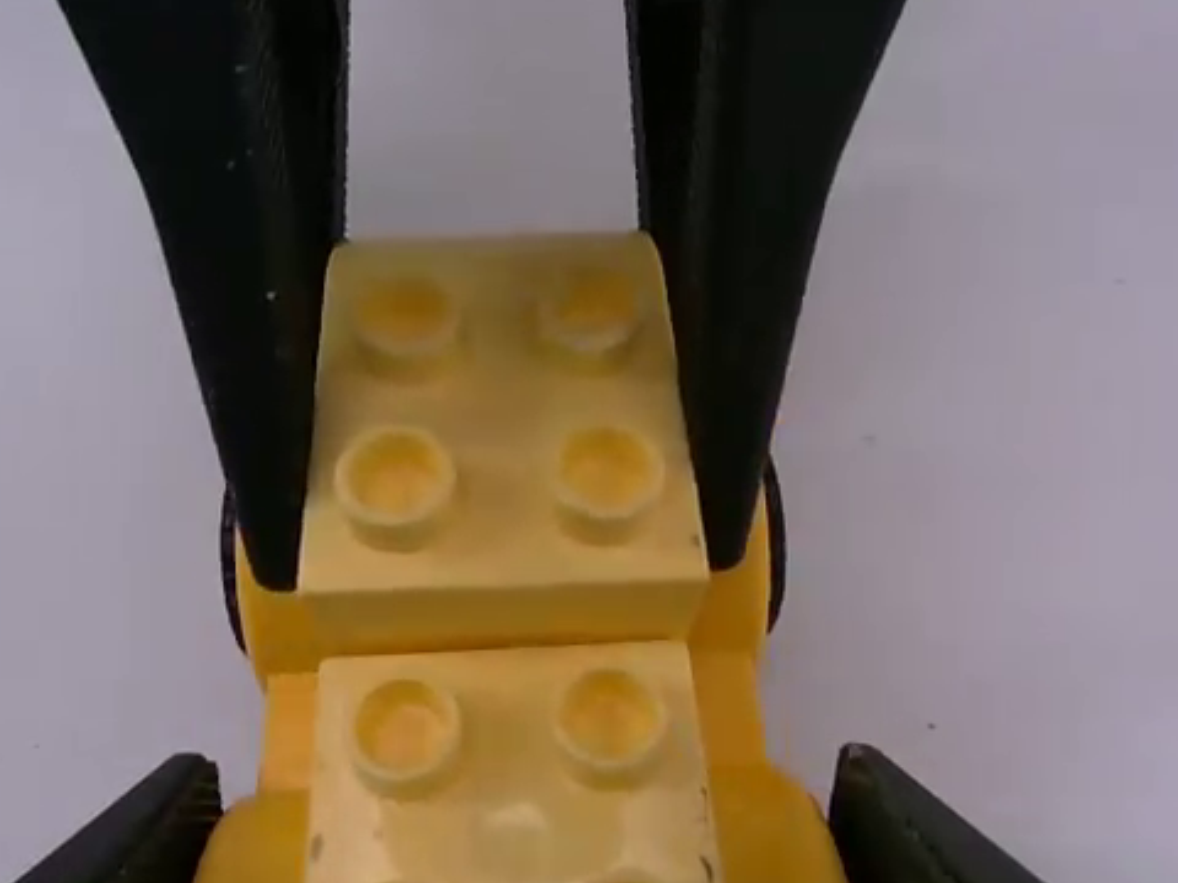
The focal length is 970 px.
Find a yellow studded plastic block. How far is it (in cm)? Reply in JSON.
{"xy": [514, 871], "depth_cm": 7.3}
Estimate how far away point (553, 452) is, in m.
0.08
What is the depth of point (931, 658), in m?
0.12
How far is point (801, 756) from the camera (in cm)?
11.6
